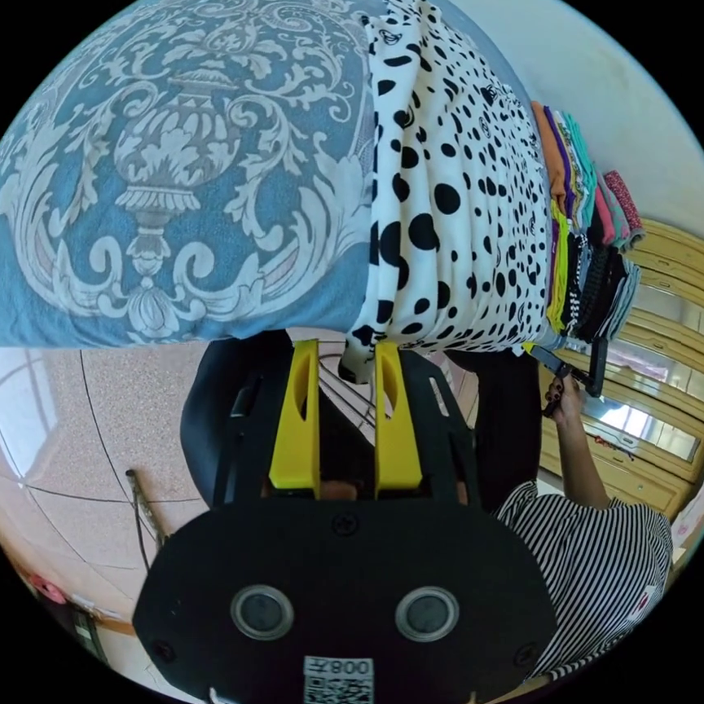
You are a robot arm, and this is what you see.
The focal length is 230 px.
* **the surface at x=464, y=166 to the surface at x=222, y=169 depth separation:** 12.1 cm
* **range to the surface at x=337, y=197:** 13.6 cm
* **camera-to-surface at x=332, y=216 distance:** 13.6 cm
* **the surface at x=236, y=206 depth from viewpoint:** 10.4 cm
